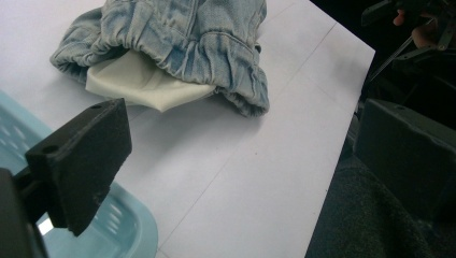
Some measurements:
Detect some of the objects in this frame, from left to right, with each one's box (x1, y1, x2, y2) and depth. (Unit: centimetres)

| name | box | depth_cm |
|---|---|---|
| light blue plastic basket | [0, 90, 158, 258] | 12.9 |
| blue denim garment | [51, 0, 269, 116] | 19.2 |

